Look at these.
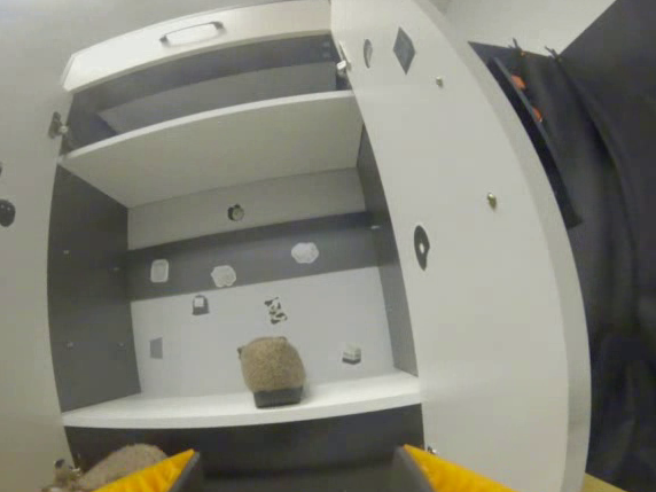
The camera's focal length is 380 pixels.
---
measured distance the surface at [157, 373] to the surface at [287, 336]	28 cm.
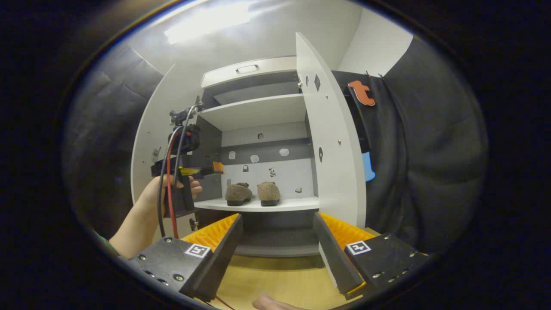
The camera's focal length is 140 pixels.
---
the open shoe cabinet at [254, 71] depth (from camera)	54 cm.
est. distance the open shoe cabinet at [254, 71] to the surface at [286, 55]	22 cm.
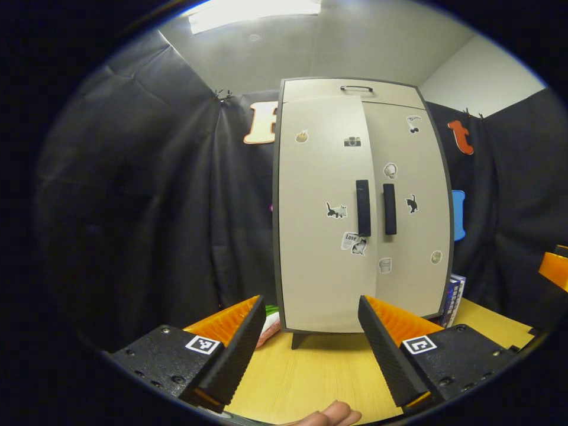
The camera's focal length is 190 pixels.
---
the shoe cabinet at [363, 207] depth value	40 cm.
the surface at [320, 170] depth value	46 cm.
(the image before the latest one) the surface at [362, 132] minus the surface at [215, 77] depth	20 cm.
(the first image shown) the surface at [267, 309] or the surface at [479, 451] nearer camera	The surface at [479, 451].
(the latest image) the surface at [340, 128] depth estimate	44 cm.
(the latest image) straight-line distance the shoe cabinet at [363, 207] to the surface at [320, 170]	15 cm.
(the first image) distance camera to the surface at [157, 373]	64 cm.
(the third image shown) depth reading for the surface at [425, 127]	44 cm.
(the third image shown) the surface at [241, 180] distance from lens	90 cm.
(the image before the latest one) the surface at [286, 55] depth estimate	54 cm.
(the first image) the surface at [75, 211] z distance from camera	53 cm.
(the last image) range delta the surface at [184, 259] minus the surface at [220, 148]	-23 cm.
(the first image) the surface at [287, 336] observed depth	67 cm.
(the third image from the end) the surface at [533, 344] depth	16 cm.
